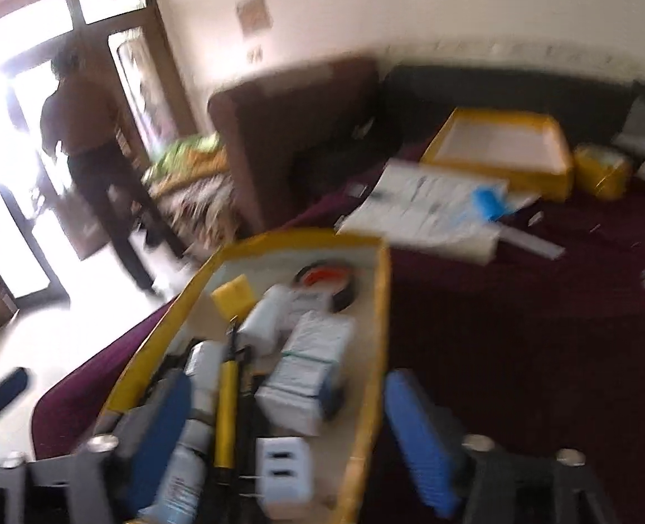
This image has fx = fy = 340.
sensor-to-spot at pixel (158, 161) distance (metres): 2.33
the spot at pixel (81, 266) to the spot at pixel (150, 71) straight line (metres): 1.89
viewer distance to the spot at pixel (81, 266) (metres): 2.41
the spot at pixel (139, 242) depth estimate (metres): 2.45
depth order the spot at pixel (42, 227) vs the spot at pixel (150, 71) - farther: spot at pixel (150, 71)
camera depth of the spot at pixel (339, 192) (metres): 0.52
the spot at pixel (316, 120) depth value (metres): 1.46
